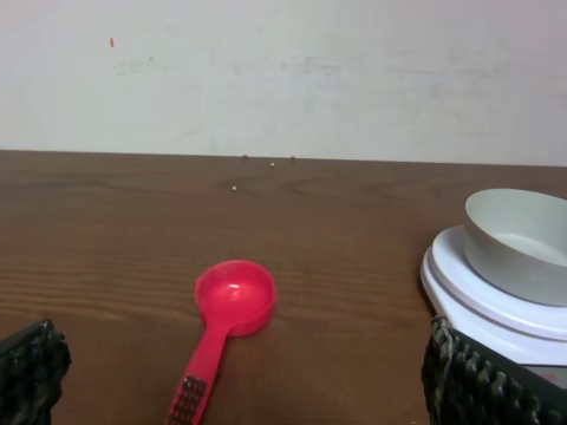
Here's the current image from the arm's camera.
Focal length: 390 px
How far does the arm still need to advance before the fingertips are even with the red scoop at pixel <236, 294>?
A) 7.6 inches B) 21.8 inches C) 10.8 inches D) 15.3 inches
A
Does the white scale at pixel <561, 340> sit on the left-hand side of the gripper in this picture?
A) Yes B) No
B
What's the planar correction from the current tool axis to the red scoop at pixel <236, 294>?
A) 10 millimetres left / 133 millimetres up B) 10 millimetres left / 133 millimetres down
B
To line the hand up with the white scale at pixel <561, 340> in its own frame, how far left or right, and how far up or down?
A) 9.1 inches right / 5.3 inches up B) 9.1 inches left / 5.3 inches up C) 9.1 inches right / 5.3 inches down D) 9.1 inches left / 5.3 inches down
C
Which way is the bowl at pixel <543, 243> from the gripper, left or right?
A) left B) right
B
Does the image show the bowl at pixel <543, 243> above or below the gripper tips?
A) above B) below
A
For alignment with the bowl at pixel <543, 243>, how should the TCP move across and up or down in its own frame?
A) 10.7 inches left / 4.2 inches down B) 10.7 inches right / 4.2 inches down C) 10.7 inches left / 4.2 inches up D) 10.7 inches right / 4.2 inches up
B
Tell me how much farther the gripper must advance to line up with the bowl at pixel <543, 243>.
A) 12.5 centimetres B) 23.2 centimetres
B
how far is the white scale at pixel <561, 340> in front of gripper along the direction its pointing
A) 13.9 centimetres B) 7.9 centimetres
A
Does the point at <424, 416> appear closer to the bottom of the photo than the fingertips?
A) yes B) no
A
